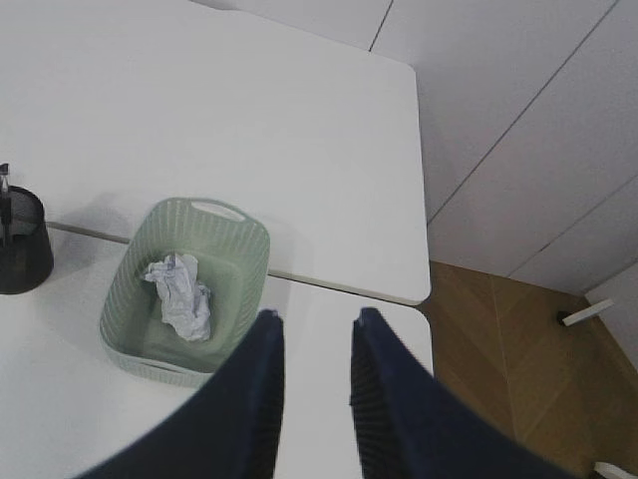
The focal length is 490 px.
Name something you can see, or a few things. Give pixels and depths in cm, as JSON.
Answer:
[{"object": "green basket", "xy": [135, 284], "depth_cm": 57.3}, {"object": "wooden floor", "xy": [498, 360], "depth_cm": 151.2}]

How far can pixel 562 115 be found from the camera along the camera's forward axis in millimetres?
1131

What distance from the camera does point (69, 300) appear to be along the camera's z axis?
0.58 meters

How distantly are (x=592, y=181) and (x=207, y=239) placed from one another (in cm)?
108.2

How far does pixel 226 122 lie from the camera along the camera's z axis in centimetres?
83.0

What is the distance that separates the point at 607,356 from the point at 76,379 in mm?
1668

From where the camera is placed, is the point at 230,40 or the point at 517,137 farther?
the point at 517,137

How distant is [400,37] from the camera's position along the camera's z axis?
3.342 feet

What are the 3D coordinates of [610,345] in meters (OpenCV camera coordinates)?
(0.979, 0.424, 1.671)

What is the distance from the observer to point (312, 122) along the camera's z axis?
890 mm

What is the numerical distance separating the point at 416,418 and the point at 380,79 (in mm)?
1007

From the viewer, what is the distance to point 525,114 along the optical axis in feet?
3.74

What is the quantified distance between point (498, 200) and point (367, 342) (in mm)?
1391

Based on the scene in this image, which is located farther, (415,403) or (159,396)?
(159,396)

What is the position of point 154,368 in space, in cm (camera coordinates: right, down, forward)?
(-17.3, 15.3, 51.0)

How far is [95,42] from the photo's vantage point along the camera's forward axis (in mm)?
851

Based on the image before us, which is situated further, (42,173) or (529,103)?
(529,103)

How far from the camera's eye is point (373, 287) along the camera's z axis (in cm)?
71.8
